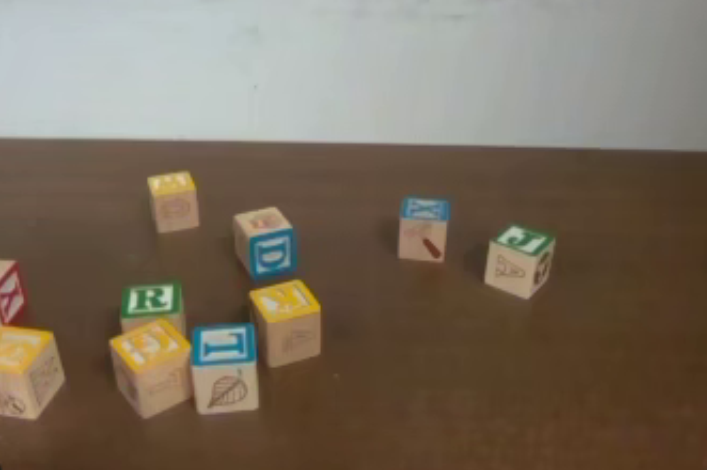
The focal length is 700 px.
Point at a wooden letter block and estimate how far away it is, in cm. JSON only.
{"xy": [287, 306], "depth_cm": 36.6}
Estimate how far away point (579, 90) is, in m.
0.612
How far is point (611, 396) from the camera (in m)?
0.352
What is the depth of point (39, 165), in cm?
59.8
